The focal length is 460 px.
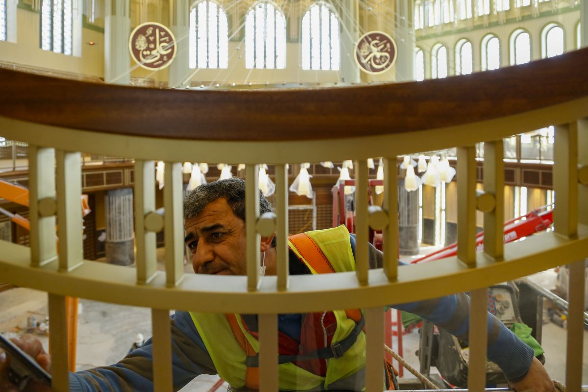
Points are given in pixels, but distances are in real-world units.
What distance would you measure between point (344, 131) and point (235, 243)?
1.83 ft

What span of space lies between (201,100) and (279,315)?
68 centimetres

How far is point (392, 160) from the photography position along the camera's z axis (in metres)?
0.71

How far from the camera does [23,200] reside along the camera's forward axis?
10.4ft

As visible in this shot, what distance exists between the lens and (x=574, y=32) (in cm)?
1301

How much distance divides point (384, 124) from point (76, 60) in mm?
14992

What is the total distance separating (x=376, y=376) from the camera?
0.78m

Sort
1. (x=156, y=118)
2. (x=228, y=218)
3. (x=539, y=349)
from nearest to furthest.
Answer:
(x=156, y=118) < (x=228, y=218) < (x=539, y=349)

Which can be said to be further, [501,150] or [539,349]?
[539,349]

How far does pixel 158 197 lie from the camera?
15.1m

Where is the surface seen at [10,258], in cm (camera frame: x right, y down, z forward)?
(-48, 10, 78)

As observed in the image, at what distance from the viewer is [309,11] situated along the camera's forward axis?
17.1m

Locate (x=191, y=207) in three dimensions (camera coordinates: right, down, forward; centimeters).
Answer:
(-26, 3, 120)

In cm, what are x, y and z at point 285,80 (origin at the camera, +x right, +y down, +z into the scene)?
(-32, -433, 1742)

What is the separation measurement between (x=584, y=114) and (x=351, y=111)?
16.6 inches

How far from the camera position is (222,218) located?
1.17 metres

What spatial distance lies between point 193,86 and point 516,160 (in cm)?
992

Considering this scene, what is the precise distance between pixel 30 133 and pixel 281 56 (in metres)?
17.3

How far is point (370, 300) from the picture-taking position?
74cm

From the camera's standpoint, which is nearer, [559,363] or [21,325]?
[559,363]

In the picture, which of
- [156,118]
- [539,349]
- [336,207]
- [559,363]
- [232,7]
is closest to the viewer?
[156,118]

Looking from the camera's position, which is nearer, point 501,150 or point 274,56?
point 501,150

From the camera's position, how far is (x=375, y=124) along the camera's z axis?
0.67 meters
